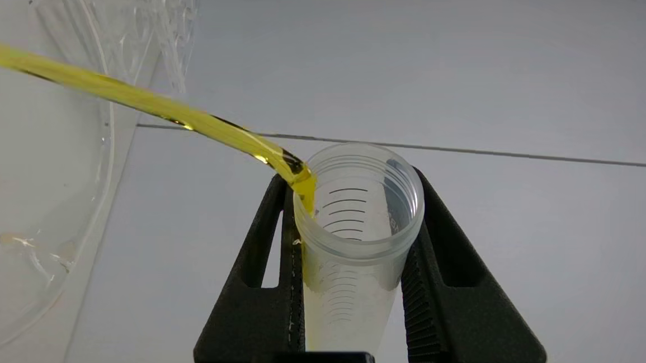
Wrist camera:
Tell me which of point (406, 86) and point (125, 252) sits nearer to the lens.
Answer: Comparing point (406, 86) with point (125, 252), the nearer to the camera is point (125, 252).
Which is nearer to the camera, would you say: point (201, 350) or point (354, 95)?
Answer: Between point (201, 350) and point (354, 95), the one closer to the camera is point (201, 350).
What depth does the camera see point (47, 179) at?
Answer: The distance between the lens and point (47, 179) is 0.246 meters.
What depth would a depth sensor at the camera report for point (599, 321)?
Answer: Point (599, 321) lies at roughly 0.343 meters from the camera.
